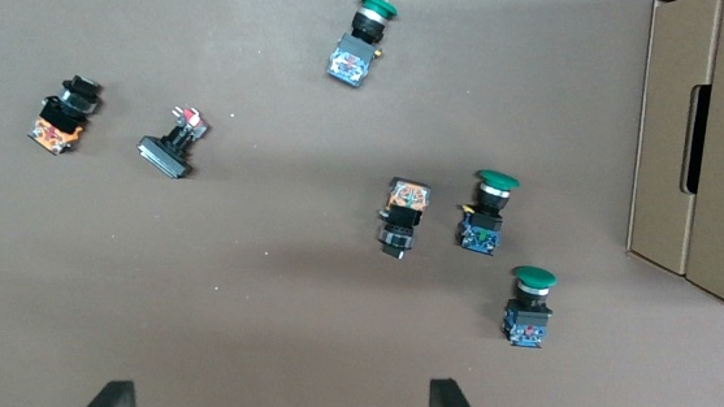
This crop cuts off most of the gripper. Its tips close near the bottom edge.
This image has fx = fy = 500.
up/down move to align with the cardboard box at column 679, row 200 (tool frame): 39mm up
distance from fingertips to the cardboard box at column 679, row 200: 428mm
